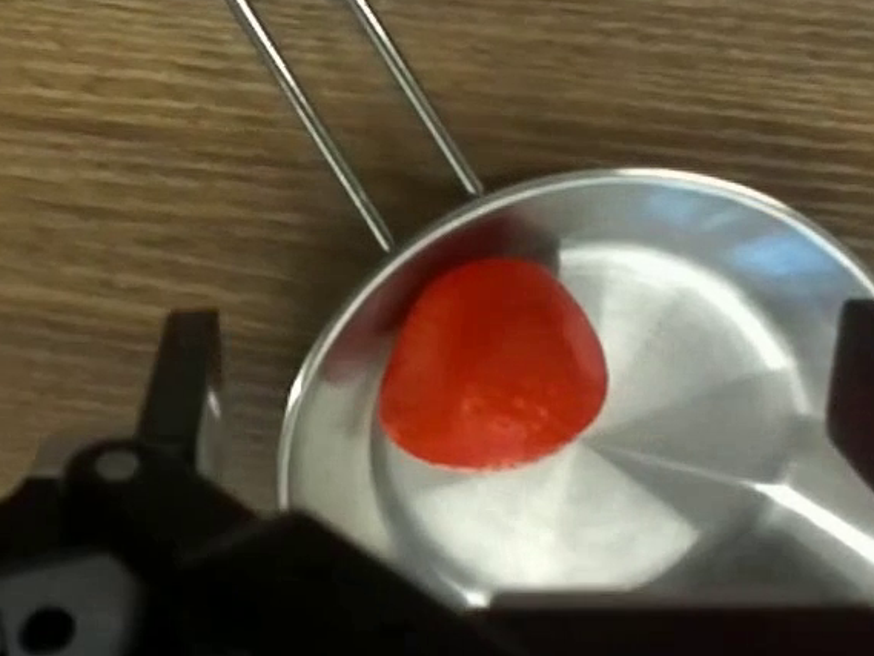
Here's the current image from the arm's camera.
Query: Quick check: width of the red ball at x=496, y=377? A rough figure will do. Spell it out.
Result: Four centimetres.
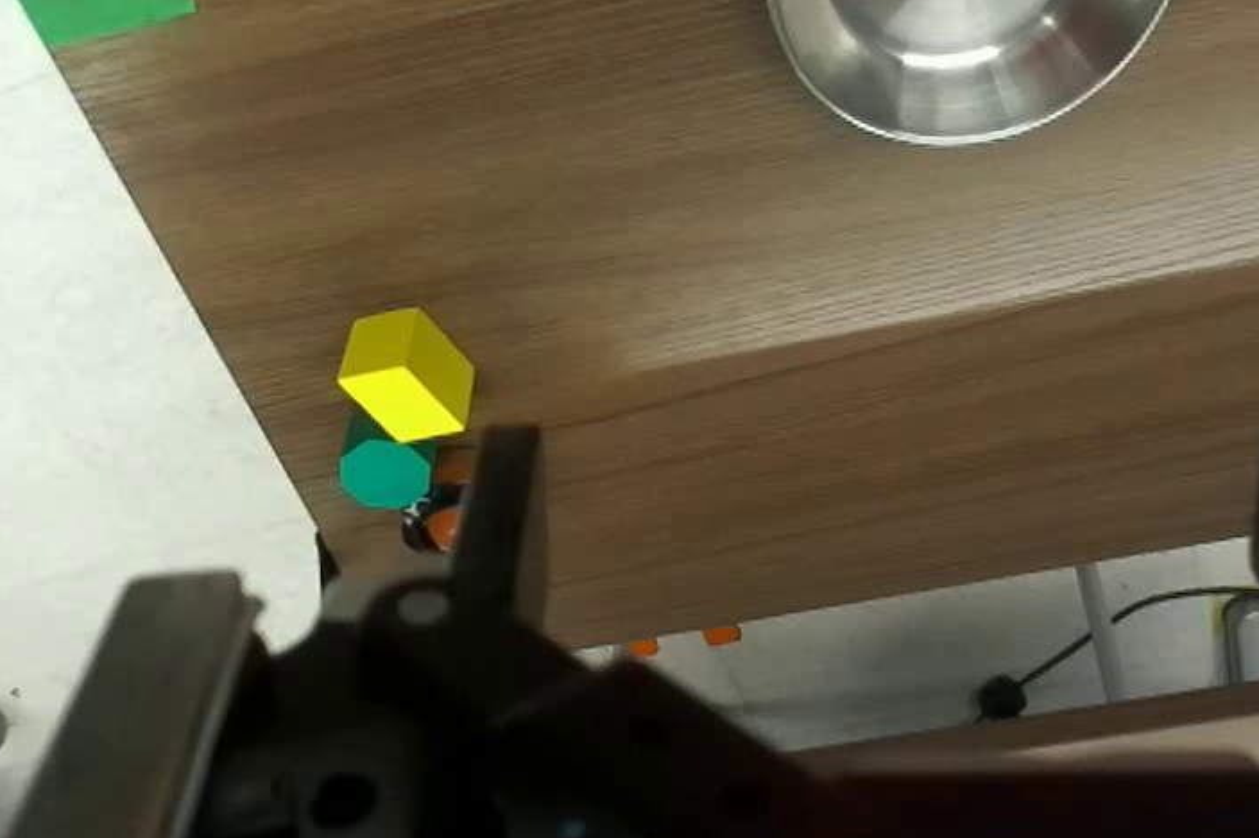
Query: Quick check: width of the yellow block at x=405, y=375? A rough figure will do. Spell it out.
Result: Four centimetres.
